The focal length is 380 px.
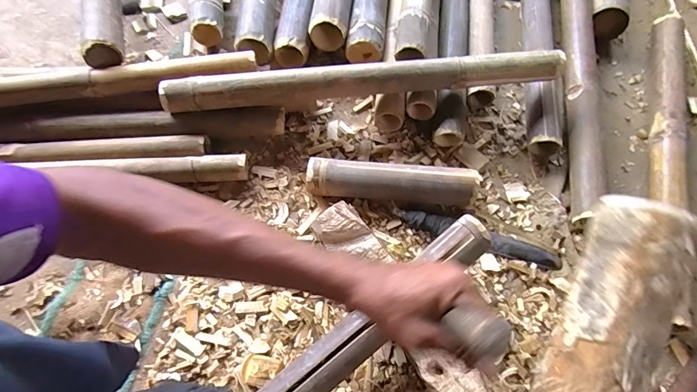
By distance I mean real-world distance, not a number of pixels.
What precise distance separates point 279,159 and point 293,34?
0.754 feet

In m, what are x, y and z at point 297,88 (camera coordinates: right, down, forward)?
(-0.080, -0.171, 0.597)

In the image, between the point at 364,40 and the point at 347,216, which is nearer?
the point at 347,216

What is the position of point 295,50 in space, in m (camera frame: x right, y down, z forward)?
(-0.096, -0.264, 0.683)

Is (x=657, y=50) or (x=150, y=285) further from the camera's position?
(x=657, y=50)

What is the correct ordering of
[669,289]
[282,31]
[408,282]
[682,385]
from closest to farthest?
[669,289]
[408,282]
[682,385]
[282,31]

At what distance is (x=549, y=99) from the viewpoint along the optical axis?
65.1 centimetres

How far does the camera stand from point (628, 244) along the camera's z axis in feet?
0.779

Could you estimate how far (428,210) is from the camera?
0.608m

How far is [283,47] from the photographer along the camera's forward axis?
0.670m

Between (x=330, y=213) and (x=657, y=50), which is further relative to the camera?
(x=657, y=50)

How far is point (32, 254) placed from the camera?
23.9 cm

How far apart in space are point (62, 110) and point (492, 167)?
2.418ft

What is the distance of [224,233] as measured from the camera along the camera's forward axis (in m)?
0.311

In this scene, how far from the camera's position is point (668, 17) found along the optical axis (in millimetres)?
756

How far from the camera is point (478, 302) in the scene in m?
0.301

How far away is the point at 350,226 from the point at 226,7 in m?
0.567

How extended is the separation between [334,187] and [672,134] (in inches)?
23.43

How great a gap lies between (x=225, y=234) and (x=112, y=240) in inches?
3.58

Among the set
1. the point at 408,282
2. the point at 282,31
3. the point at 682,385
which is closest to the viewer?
the point at 408,282

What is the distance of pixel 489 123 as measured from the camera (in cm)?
69.0

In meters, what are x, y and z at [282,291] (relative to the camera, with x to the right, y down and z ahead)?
(-0.097, 0.141, 0.560)

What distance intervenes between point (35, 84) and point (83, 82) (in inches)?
2.70
